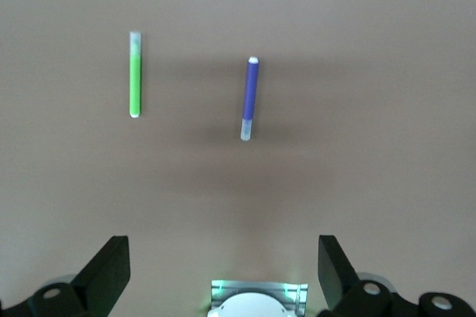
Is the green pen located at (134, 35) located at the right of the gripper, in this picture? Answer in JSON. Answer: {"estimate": false}
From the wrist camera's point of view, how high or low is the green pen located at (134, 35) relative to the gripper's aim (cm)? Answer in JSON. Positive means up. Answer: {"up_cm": 16.1}
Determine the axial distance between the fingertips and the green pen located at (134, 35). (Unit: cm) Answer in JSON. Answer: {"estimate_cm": 32.1}
